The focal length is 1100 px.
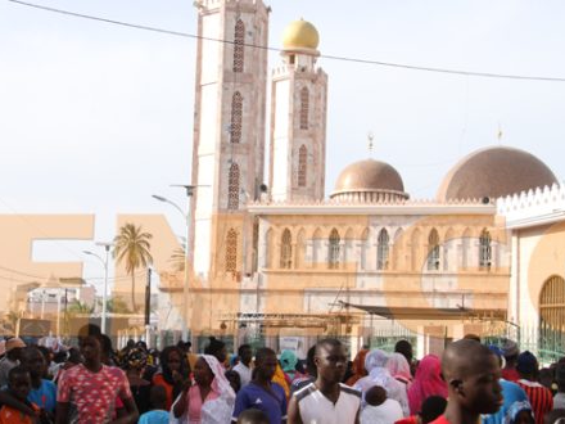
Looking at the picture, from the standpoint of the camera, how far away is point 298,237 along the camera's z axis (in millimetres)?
45192

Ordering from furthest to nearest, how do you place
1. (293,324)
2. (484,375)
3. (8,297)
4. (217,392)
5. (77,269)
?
(8,297) → (293,324) → (77,269) → (217,392) → (484,375)

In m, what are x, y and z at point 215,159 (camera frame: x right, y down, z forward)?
(-3.24, -2.50, 52.79)

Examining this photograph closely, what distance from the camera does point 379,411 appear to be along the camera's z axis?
22.2 feet

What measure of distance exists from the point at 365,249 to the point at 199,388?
3761 centimetres

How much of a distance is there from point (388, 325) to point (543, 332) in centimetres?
1317

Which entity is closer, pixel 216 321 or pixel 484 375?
pixel 484 375

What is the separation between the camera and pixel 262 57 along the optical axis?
55.8m

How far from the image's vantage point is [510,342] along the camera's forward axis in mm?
7509

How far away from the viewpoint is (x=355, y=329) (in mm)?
34608

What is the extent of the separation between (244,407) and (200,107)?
158 feet

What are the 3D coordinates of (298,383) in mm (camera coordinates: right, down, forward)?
(105, 1120, 7184)

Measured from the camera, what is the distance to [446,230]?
44.0 meters

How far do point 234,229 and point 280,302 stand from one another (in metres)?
7.35

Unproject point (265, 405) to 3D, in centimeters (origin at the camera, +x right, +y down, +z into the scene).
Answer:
(-10, 116, 661)

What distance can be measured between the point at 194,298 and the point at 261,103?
1295 centimetres

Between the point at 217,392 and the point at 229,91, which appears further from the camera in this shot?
the point at 229,91

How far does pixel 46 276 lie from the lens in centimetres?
3112

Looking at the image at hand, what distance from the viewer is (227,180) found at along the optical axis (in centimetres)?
5267

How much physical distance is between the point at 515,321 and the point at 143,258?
3797cm

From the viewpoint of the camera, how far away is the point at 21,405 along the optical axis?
21.2 ft

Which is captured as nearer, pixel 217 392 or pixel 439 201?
pixel 217 392

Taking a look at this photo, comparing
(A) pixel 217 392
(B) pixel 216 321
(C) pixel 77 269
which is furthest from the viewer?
(B) pixel 216 321
